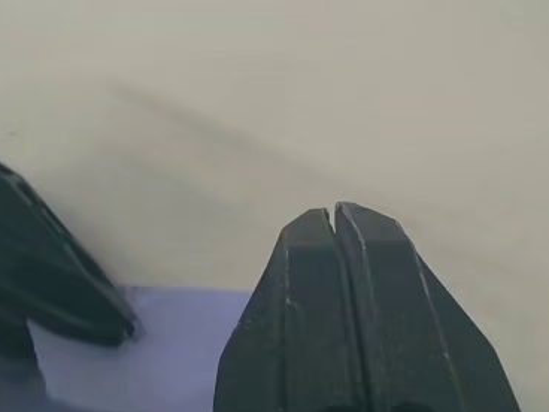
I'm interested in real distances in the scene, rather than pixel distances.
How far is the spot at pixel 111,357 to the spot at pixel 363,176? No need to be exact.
~75 mm
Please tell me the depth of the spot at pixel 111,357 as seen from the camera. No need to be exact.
~115 mm
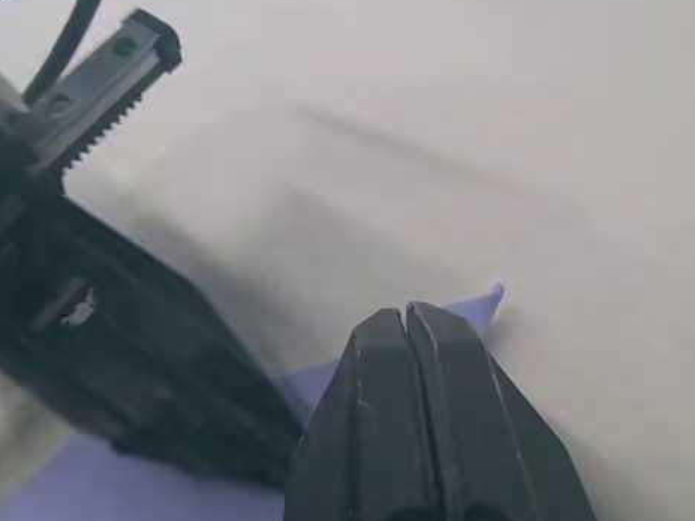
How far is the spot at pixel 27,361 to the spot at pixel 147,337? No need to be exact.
~27 mm
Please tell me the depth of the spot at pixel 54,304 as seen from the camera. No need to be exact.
~120 mm
